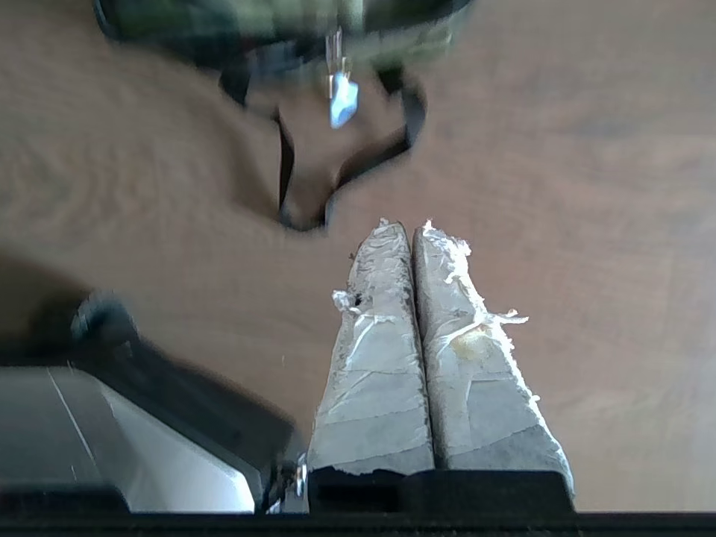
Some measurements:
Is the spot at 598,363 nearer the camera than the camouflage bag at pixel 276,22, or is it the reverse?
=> camouflage bag at pixel 276,22
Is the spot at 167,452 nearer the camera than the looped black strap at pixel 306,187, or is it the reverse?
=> spot at 167,452
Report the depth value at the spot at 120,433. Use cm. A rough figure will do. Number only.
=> 35
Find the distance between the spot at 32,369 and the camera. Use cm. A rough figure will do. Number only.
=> 35
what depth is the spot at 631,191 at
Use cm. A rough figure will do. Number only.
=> 55
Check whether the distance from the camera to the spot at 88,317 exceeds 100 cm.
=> no
